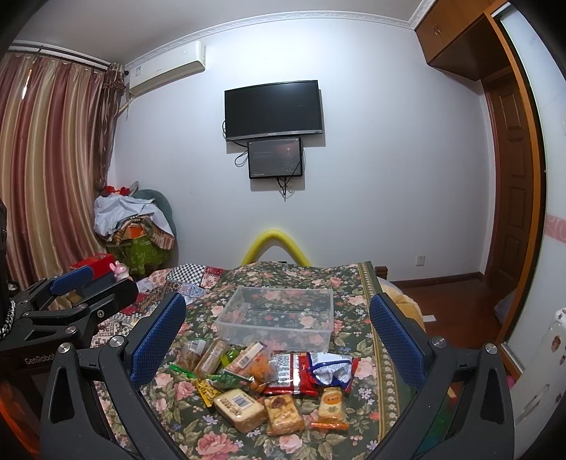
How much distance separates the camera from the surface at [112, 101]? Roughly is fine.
The camera is 1.4 m from the surface at [112, 101].
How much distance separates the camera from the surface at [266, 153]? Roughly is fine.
The camera is 1.5 m from the surface at [266, 153].
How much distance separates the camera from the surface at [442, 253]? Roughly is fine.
The camera is 1.6 m from the surface at [442, 253].
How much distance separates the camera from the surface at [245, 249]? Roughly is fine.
The camera is 1.8 m from the surface at [245, 249].
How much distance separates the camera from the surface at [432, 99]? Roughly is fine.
The camera is 1.2 m from the surface at [432, 99].
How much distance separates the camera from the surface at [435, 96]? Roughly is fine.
The camera is 1.2 m from the surface at [435, 96].
